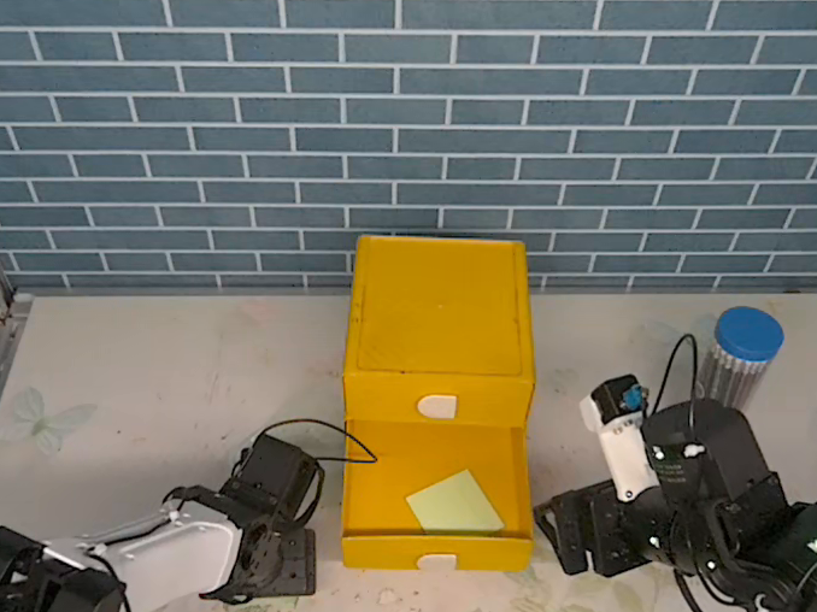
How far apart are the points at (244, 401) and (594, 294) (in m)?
0.521
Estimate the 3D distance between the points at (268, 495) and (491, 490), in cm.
27.3
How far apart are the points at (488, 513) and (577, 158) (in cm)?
46.7
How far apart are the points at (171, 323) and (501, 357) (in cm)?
53.6
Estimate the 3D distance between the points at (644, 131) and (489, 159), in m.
0.188
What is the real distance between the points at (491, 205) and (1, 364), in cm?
68.3
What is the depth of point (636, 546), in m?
0.675
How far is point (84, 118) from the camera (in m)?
1.060
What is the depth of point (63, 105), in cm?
105.0
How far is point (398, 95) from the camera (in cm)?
103.4
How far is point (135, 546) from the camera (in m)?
0.576
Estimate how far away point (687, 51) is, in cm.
99.3
